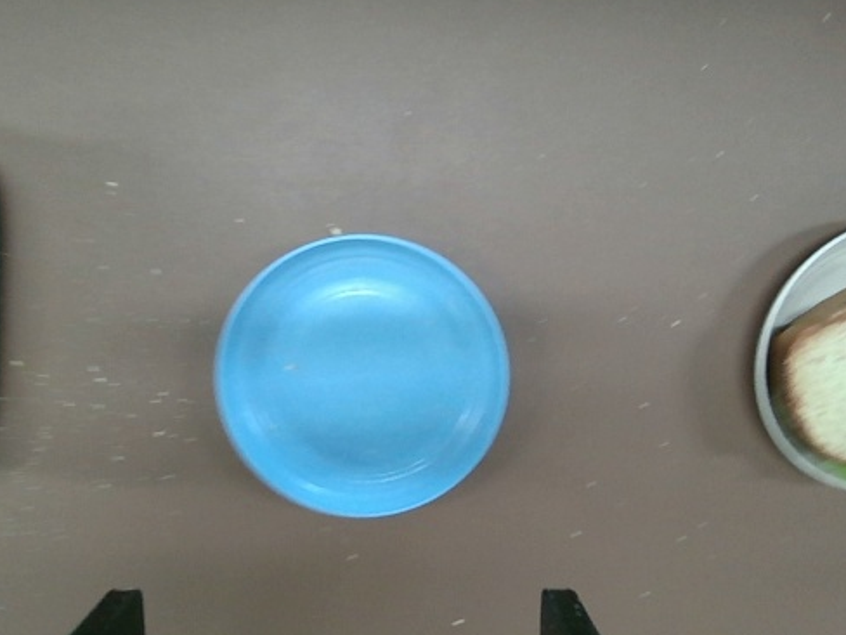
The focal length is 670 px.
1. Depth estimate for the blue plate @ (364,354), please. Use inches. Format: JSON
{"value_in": 18.6}
